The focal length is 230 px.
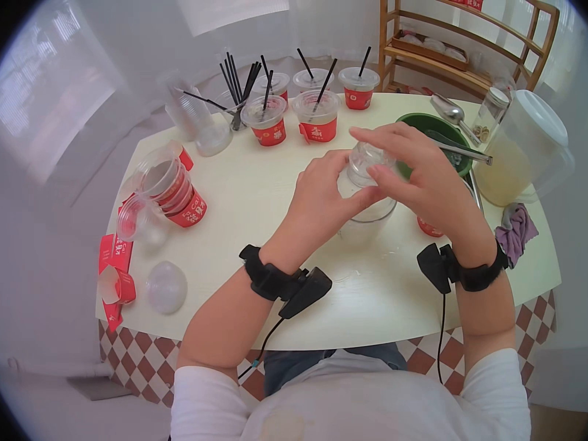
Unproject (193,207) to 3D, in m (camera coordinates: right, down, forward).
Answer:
(-0.195, -0.025, 0.407)

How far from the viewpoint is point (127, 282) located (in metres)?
0.382

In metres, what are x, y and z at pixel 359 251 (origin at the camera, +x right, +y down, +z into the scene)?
(0.109, 0.051, 0.362)

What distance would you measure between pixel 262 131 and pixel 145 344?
1.431 m

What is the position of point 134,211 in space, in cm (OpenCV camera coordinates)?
(-35.4, -2.3, 41.0)

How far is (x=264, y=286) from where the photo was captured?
0.726 feet

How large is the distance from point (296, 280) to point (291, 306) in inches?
1.53

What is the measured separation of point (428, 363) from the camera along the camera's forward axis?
0.789 meters

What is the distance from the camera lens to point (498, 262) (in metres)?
0.165

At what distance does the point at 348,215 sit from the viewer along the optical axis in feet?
0.723

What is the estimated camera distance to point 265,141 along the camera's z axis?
0.480m

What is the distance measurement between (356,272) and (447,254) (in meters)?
0.163

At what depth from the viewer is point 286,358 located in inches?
17.22

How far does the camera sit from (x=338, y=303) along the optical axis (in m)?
0.347

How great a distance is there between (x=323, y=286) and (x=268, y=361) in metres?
0.347

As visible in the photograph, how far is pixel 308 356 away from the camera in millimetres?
442
